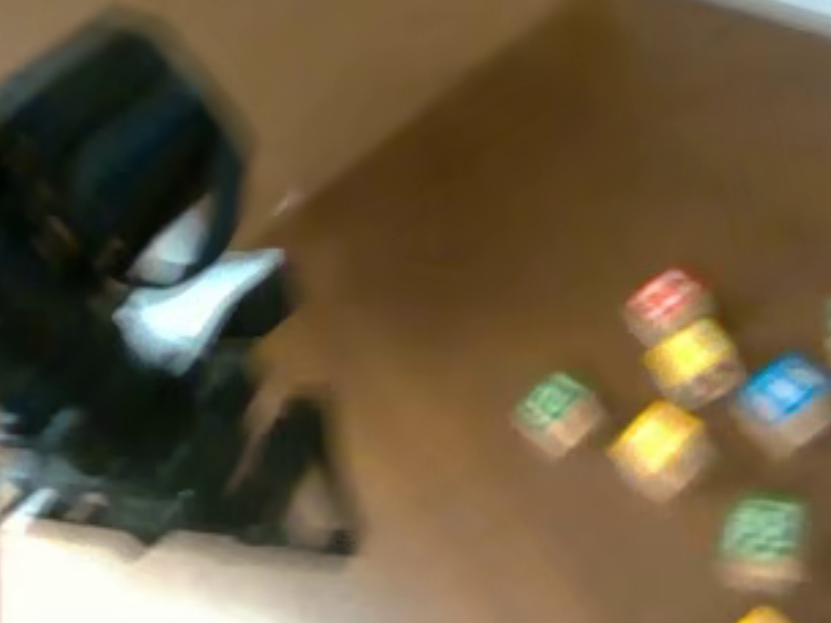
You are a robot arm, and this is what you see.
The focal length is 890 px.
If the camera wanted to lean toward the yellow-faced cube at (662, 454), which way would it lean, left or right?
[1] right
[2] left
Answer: [1] right
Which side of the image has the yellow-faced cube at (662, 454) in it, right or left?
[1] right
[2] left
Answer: [1] right
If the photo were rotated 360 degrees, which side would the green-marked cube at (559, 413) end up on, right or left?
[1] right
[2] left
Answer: [1] right
